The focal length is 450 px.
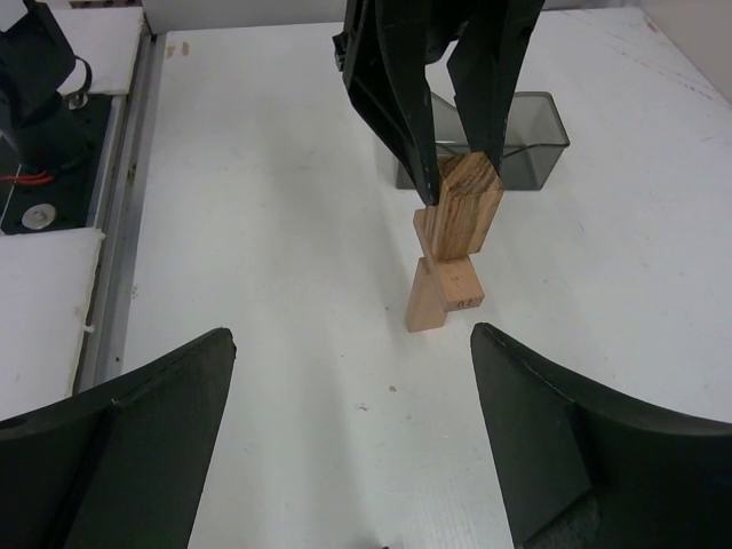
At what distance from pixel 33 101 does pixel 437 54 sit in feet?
1.114

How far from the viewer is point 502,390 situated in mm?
115

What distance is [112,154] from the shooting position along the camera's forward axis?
1.559 feet

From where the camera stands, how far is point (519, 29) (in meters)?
0.204

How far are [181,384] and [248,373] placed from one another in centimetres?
25.1

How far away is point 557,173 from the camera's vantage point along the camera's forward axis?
18.88 inches

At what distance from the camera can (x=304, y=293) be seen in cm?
39.0

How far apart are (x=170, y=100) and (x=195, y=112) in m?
0.040

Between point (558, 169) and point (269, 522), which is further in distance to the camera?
point (558, 169)

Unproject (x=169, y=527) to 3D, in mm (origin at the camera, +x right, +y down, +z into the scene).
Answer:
(-45, 57, 101)

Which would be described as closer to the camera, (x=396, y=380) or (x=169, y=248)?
(x=396, y=380)

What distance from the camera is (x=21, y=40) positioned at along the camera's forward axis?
35.1 centimetres

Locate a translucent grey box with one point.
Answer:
[538, 137]

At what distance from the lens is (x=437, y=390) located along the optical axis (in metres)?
0.347

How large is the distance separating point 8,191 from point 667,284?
629 mm

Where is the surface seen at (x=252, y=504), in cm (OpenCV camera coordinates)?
(-7.8, 15.2, 30.0)

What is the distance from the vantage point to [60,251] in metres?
0.402

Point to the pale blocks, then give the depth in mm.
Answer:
[440,296], 282 mm

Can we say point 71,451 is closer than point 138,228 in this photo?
Yes
